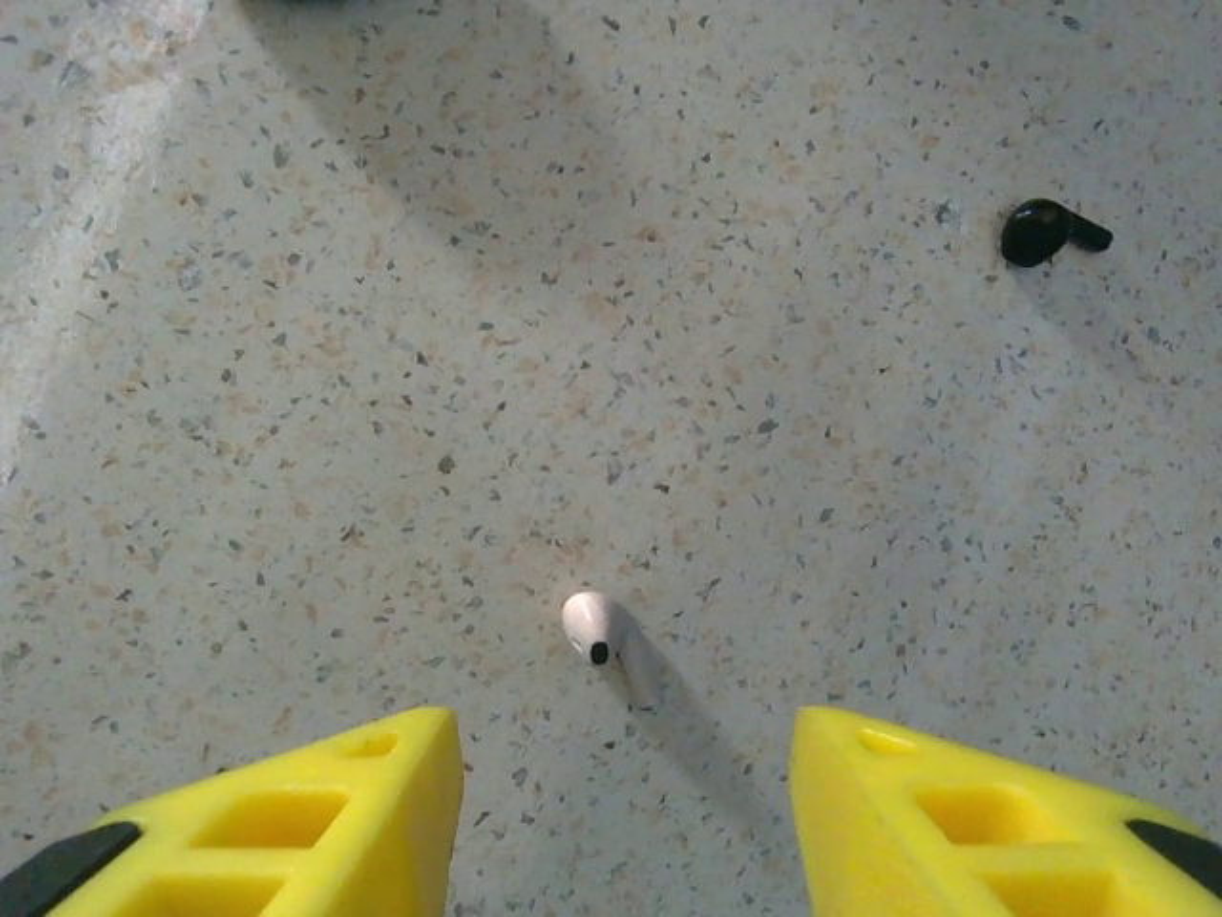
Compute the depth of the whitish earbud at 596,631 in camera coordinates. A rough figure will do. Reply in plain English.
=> Close to 0.15 m.
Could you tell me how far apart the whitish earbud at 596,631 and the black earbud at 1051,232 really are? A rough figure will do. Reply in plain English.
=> Estimated: 0.15 m.
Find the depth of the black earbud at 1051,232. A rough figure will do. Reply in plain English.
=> I'd say 0.18 m.
